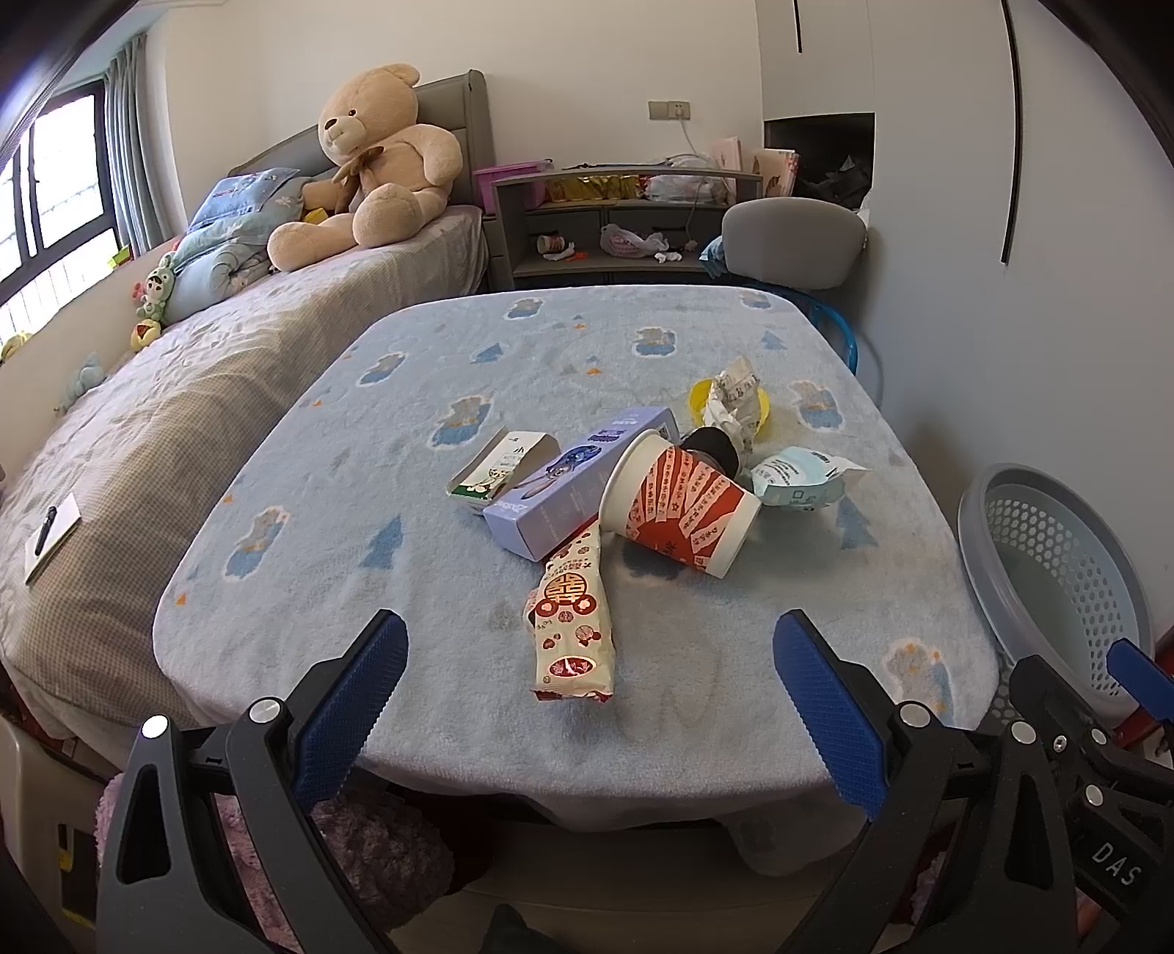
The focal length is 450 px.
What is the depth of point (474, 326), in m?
0.589
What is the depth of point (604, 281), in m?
1.297
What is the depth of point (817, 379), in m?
0.432
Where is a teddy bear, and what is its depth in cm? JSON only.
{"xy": [405, 164], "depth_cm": 114.8}
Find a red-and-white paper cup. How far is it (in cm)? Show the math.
Pixel: (666, 498)
Endpoints: (612, 473), (745, 536)
Apparent size = √((745 − 612)² + (536 − 473)²) = 147 px
Real size ≈ 8.1 cm
Distance from the camera = focal length × real size ÷ apparent size = 450 × 8.1 ÷ 147 = 24.8 cm
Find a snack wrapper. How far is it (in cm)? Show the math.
Pixel: (569, 617)
Endpoints: (525, 620), (608, 609)
Apparent size = √((608 − 525)² + (620 − 609)²) = 84 px
Real size ≈ 4.0 cm
Distance from the camera = focal length × real size ÷ apparent size = 450 × 4.0 ÷ 84 = 21.4 cm
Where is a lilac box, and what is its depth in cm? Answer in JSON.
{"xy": [532, 518], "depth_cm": 26.2}
